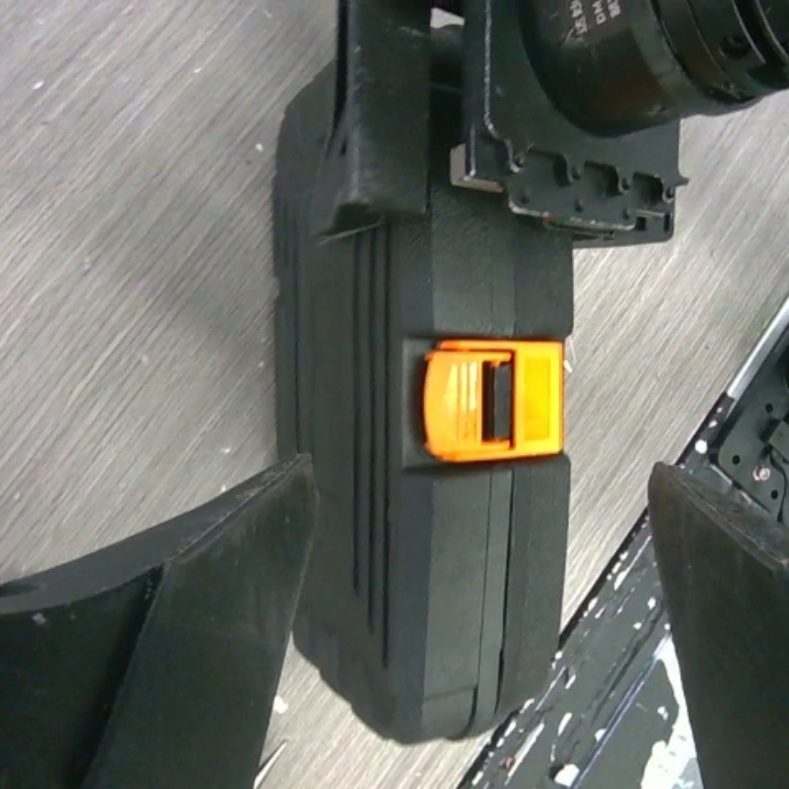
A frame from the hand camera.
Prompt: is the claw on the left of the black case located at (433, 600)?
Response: No

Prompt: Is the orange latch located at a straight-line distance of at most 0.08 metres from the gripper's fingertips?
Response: Yes

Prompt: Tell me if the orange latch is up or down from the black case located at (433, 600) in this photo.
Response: up

